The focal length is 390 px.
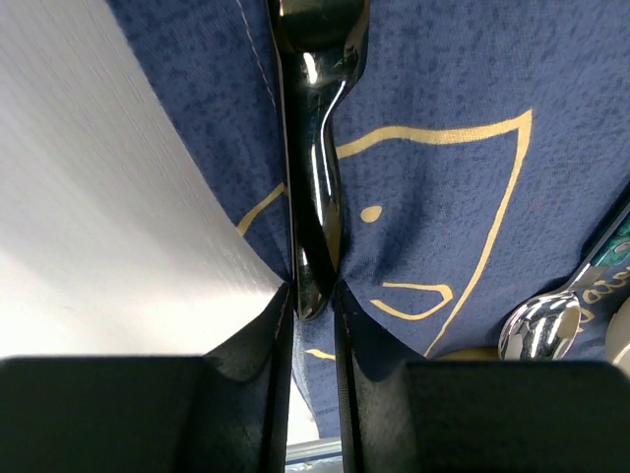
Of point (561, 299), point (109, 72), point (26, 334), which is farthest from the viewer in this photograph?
point (561, 299)

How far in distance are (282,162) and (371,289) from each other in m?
0.070

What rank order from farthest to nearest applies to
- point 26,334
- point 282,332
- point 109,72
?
point 26,334 > point 282,332 > point 109,72

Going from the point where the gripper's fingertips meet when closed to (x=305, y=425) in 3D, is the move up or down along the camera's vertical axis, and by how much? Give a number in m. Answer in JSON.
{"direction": "down", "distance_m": 0.133}

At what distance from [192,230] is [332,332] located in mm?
85

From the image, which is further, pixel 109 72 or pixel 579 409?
pixel 109 72

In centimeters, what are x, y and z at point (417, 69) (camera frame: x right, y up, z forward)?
(2.1, 3.6, 8.0)

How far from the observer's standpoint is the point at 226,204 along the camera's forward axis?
105 millimetres

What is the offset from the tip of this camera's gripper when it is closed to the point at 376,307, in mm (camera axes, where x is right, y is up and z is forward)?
(26, -10, 8)

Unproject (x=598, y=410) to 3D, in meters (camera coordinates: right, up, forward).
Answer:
(0.023, -0.014, 0.031)

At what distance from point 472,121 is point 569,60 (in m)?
0.023

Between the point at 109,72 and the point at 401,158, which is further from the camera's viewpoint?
the point at 401,158

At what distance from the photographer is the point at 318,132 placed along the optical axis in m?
0.087

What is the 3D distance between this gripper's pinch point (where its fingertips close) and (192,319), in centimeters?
5.2

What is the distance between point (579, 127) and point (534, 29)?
36 mm

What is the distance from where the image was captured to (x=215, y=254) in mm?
124

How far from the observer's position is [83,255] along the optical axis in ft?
0.386

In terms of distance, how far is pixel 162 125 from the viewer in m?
0.085

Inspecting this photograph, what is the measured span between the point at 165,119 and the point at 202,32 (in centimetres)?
2.3

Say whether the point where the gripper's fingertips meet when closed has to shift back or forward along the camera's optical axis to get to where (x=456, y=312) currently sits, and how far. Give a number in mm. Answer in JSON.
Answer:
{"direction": "forward", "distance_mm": 22}

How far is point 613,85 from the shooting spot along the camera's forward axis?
0.090m

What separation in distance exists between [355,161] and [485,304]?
0.109m

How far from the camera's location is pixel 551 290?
0.169m

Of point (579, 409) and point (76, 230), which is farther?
point (76, 230)

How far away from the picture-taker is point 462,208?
0.115 meters

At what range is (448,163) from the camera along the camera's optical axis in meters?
0.100

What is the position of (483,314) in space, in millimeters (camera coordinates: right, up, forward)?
(77, -35, 179)
